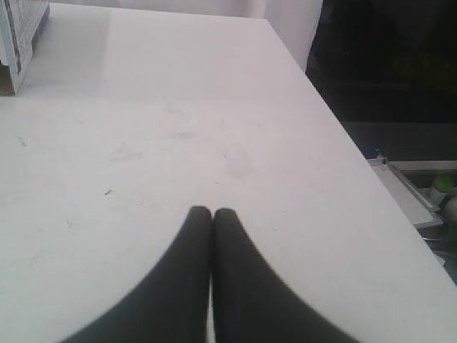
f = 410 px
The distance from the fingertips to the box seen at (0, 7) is 0.379 m.
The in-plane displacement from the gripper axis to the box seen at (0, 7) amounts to 0.202 m to the left and 0.045 m up.
